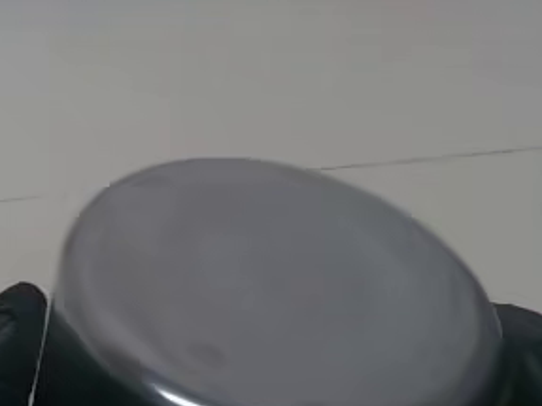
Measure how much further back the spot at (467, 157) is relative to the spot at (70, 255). approximately 0.205 m
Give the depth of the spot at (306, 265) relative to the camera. approximately 0.083 m
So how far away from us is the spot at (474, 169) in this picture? approximately 0.275 m
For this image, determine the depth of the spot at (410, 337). approximately 0.077 m
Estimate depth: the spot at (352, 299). approximately 0.080 m
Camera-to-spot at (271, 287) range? approximately 0.078 m
